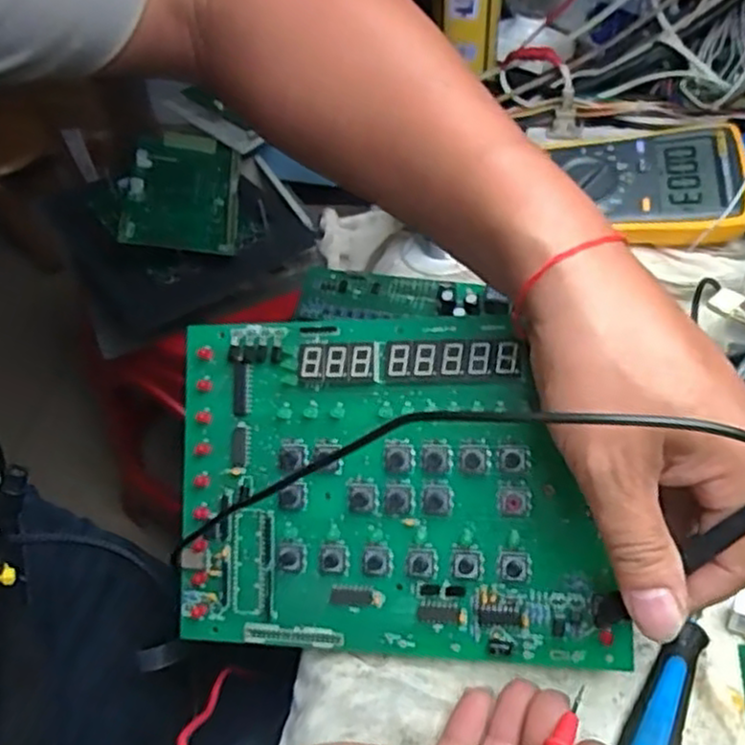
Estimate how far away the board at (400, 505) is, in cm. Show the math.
Edge pixels: (179, 625), (630, 625)
Actual size ~ 21.6 cm
Size in pixels = 630 - 179 = 451 px
Focal length ~ 720 px
Distance = focal length * actual size / size in pixels = 720 * 21.6 / 451 = 34.5 cm
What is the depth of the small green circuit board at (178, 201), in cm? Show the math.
Edge pixels: (179, 132), (180, 251)
Actual size ~ 13.3 cm
Size in pixels = sqrt((180 - 179)**2 + (251 - 132)**2) = 119 px
Distance = focal length * actual size / size in pixels = 720 * 13.3 / 119 = 80.5 cm
